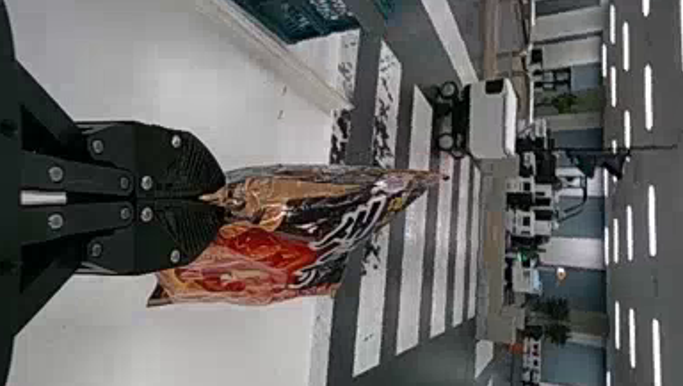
Find the distance between point (x=534, y=374) and the camera. Use meters.
12.63 meters
camera to point (x=262, y=353) distance pls
Use meters.
0.50 meters
Please tell me the depth of point (x=395, y=134) as seen from the camera. Use meters.
2.95 meters
Estimate how far from the lens point (x=221, y=15) is. Use meters.
0.41 meters
